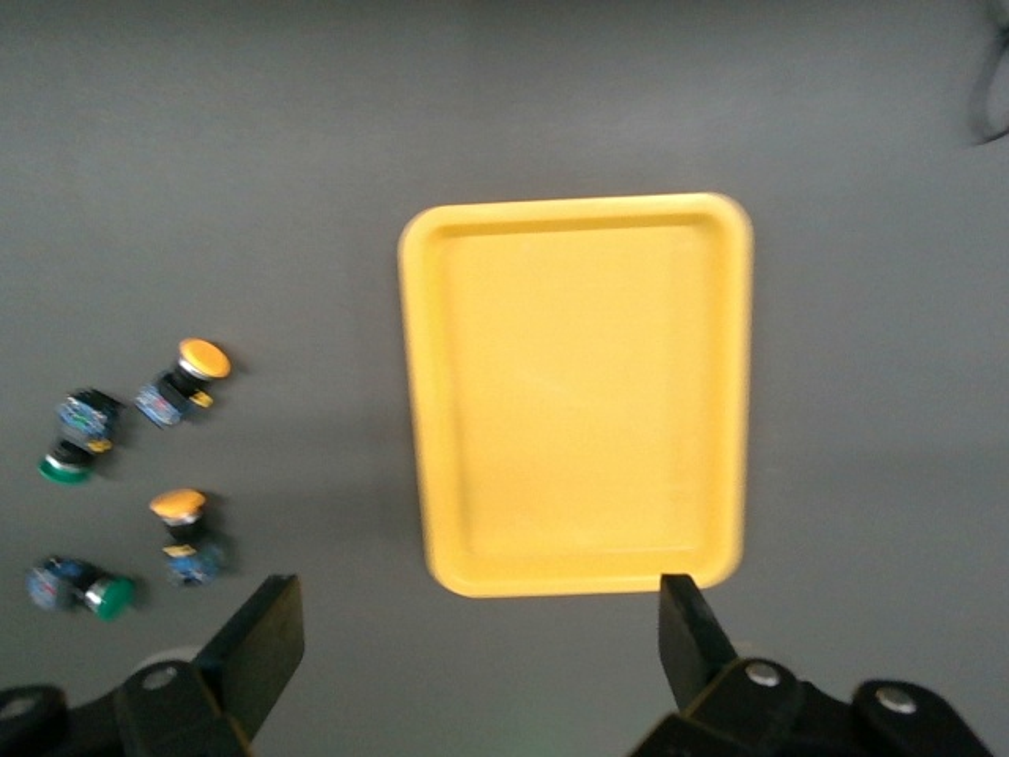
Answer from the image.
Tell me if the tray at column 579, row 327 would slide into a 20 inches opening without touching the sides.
yes
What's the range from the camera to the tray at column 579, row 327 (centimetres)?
50.4 centimetres
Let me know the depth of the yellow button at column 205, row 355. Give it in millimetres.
503 millimetres
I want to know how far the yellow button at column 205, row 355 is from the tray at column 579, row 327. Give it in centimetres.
31.0 centimetres
